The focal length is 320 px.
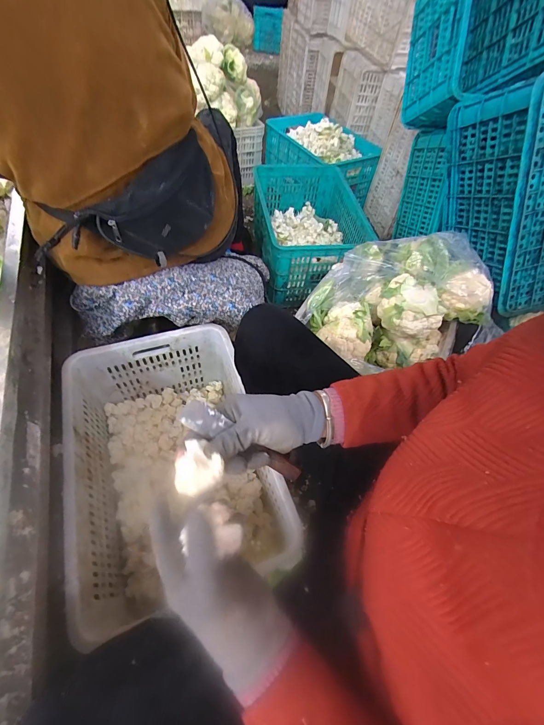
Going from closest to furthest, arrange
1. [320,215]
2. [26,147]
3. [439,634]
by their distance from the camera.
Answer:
[439,634] < [26,147] < [320,215]

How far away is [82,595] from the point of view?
0.468 m

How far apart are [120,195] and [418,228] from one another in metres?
0.985

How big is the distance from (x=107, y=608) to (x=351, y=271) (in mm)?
860

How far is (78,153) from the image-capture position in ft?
1.576

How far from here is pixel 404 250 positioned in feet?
2.806

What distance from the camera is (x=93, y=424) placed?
0.715m

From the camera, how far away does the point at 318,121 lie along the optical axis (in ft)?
5.214

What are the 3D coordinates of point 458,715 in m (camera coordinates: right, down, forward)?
(0.091, 0.173, 0.154)

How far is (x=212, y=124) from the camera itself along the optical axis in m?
0.959

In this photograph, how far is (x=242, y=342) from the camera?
0.533 meters

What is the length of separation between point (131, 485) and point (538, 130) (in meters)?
1.119

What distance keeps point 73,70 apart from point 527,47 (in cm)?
88.9

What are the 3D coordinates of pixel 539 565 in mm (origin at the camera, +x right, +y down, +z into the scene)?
(105, 80, 124)

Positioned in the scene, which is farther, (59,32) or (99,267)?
(99,267)

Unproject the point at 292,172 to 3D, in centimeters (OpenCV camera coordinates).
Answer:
(8.6, -79.6, 132.0)

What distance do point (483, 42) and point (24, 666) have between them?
140.8cm

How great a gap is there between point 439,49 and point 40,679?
1.378 m

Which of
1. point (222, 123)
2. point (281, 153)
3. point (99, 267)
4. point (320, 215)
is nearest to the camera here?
point (99, 267)

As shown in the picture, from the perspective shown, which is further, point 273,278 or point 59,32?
point 273,278

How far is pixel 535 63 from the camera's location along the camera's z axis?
661 millimetres

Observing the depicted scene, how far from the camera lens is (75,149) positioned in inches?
18.73

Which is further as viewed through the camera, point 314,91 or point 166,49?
point 314,91
